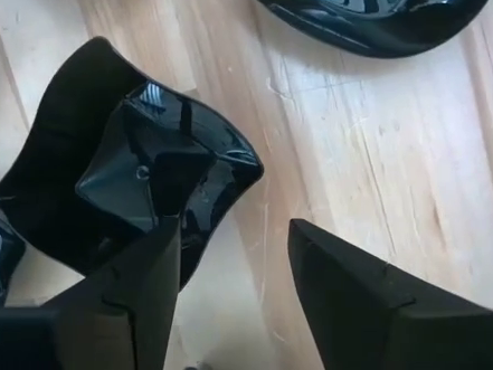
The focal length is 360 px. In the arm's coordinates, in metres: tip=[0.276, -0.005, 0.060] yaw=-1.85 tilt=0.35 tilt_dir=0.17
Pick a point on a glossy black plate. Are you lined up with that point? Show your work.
Glossy black plate: at (385, 12)
Where the gripper would land: (244, 203)
Gap right in the image ≈ 0.053 m
Gap up in the image ≈ 0.079 m
Image right, in the arm's axes = (cos(yaw), sin(yaw)) = (cos(-1.85), sin(-1.85)) = (-0.276, -0.961)
Image up, in the arm's axes = (-sin(yaw), cos(yaw)) = (0.961, -0.276)
Move = gap right · image right + gap up · image up = 0.053 · (-0.276, -0.961) + 0.079 · (0.961, -0.276) = (0.061, -0.073) m
Target = tip + move = (0.276, -0.005) + (0.061, -0.073) = (0.337, -0.078) m
Distance to move = √(0.061² + (-0.073)²) = 0.095 m
Lined up (within 0.02 m)? 0.095 ≥ 0.02, so no
